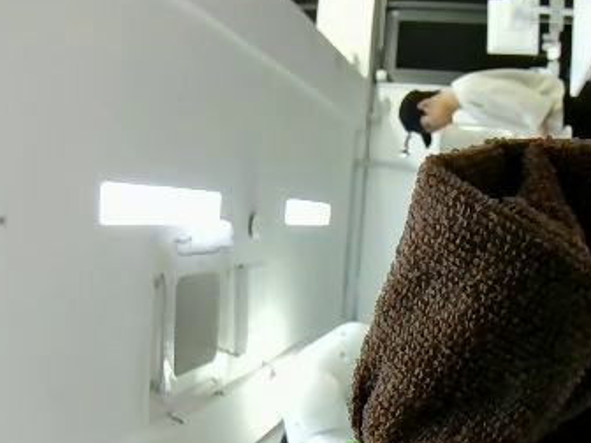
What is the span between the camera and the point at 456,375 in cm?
10.8

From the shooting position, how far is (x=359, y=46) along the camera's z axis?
5.32 meters

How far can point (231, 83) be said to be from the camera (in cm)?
360.9

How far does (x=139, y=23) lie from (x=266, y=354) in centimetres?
231.3

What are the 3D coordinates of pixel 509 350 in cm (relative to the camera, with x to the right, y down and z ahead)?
(3.6, 2.2, 10.4)

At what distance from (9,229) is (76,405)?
79.7cm

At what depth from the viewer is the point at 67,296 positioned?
244.8cm

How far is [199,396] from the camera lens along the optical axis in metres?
3.39

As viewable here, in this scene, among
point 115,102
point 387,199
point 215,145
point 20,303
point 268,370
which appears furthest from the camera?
point 387,199

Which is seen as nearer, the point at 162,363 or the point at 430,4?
the point at 162,363

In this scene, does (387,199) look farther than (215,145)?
Yes

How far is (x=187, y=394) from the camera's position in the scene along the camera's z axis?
3263mm

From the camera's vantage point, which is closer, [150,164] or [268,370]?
[150,164]

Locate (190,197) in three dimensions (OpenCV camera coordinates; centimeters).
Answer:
(-54.2, -12.7, 329.6)

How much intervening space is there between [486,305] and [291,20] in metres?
4.41

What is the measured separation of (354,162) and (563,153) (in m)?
5.36

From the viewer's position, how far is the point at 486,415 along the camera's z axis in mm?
106

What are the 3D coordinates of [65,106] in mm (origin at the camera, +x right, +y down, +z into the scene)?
(-906, -461, 2403)

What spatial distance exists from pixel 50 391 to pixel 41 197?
2.423 feet

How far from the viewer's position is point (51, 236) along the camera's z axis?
7.747 feet

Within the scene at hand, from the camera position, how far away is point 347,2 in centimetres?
536.0

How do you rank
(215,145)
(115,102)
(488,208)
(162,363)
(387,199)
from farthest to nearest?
1. (387,199)
2. (215,145)
3. (162,363)
4. (115,102)
5. (488,208)

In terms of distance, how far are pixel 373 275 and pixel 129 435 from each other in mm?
3079
